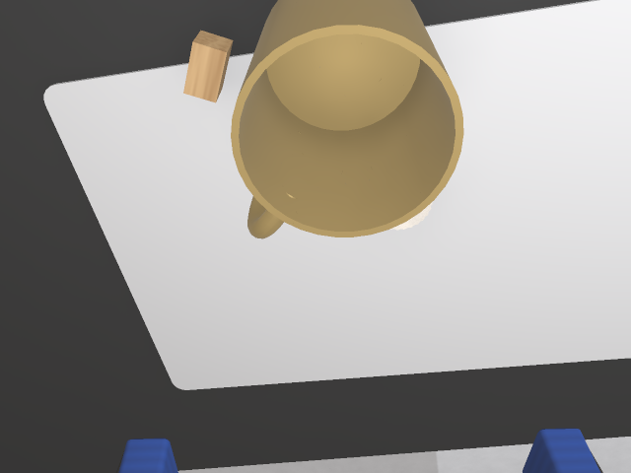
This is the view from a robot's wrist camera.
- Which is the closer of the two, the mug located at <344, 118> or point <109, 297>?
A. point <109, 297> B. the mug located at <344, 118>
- B
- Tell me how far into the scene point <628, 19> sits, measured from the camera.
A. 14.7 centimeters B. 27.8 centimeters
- B
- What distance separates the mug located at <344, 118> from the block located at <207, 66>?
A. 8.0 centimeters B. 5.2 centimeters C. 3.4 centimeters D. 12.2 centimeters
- A
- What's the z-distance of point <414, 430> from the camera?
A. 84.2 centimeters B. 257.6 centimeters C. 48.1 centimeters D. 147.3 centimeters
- C
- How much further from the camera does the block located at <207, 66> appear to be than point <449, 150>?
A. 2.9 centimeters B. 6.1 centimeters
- B
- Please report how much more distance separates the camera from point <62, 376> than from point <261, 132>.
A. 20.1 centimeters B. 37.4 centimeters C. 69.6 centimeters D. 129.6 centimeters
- A
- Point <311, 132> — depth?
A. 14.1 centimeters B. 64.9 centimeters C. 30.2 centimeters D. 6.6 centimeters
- C
